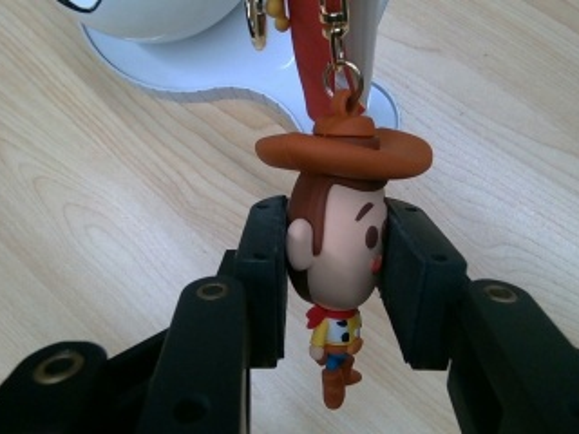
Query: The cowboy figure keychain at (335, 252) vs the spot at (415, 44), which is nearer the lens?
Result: the cowboy figure keychain at (335, 252)
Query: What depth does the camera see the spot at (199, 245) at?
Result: 9.7 inches
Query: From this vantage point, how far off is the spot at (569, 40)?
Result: 9.0 inches
